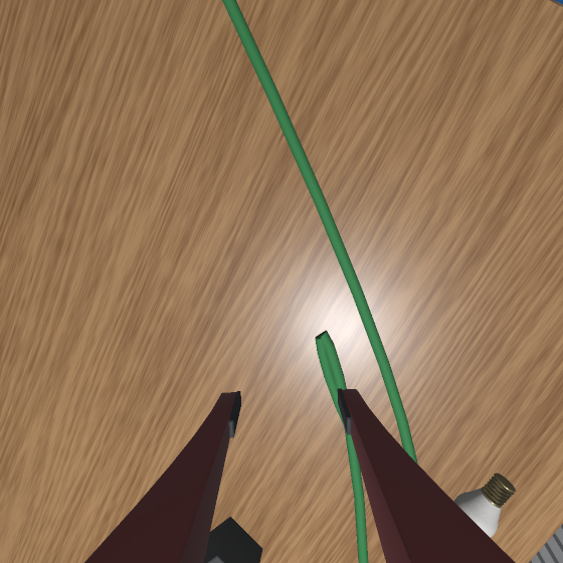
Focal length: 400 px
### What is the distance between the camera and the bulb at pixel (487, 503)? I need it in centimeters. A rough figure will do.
21 cm.

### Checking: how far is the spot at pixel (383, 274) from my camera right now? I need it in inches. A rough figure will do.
8 in.

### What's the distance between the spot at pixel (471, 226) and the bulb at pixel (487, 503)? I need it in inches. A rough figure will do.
6 in.

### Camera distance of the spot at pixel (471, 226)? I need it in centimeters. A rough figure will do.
20 cm.

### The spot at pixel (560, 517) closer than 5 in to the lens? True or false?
False.

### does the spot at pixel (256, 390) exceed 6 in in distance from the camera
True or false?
True.

